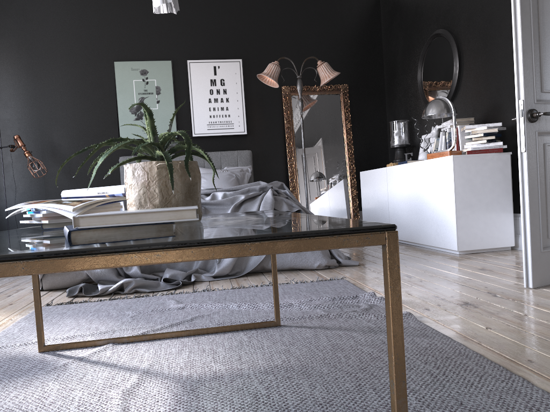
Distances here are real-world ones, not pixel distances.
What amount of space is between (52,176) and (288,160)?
3.20 metres

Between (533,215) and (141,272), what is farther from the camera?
(141,272)

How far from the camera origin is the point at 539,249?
2747 mm

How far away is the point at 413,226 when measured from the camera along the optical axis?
5.00 metres

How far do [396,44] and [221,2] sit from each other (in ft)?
8.24

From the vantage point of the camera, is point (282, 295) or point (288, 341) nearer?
point (288, 341)

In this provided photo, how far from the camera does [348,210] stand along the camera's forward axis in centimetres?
686

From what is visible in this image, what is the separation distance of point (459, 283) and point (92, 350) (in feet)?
7.21

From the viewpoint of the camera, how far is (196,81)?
6594 mm

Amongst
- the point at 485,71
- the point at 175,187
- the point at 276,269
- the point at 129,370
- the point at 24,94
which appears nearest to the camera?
the point at 175,187

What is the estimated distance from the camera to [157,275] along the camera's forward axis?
3.79m

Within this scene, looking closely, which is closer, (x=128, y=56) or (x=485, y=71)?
(x=485, y=71)

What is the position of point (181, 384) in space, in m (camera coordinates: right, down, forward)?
(-0.32, 0.58, 1.63)

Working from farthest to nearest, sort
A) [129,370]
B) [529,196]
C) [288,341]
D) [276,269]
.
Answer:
[529,196] > [276,269] > [288,341] > [129,370]

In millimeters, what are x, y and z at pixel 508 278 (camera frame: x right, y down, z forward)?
(1508, 408, 3070)

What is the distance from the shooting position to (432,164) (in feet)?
14.8

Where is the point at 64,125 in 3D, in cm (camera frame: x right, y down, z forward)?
(-282, -120, 638)

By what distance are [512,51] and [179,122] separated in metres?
4.19

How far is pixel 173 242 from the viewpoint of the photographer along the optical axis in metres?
0.79

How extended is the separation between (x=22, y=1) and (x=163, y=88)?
2.10m

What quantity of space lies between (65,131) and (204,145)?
72.8 inches

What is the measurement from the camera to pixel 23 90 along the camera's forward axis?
20.6ft

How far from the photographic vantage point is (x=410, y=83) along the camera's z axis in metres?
6.28
